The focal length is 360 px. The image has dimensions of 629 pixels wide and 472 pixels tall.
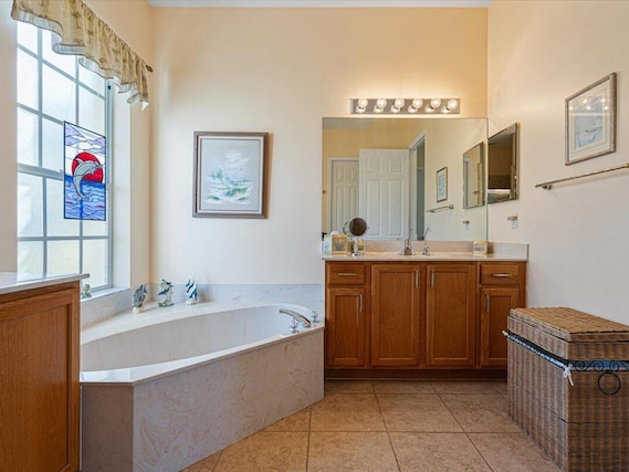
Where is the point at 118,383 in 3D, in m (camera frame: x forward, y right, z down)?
(1.44, -0.78, 0.59)

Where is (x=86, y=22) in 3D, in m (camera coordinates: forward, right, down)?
(2.03, -1.27, -1.19)

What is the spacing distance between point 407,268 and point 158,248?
2000 millimetres

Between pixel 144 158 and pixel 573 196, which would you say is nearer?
pixel 573 196

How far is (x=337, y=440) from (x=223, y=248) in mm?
1722

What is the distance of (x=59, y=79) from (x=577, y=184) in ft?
9.98

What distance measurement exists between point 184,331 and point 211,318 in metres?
0.21

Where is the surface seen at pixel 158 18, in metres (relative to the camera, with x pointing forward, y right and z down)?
(2.93, -1.26, -1.77)

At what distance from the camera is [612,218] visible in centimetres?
164

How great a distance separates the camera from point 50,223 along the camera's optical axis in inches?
84.4

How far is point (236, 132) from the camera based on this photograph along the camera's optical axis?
293cm

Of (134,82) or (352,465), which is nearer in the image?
(352,465)

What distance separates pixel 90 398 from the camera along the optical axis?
1.45m

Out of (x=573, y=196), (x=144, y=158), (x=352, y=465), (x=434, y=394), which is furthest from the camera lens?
(x=144, y=158)

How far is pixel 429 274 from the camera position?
246 cm

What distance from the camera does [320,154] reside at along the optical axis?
294 centimetres

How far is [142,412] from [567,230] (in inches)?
90.7

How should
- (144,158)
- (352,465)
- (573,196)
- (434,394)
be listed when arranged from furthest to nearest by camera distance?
(144,158), (434,394), (573,196), (352,465)

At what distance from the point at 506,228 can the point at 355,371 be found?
155 cm

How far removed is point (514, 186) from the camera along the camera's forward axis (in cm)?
254

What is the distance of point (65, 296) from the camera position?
1.33 meters

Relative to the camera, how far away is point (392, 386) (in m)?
2.46

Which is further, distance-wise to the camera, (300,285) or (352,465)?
(300,285)
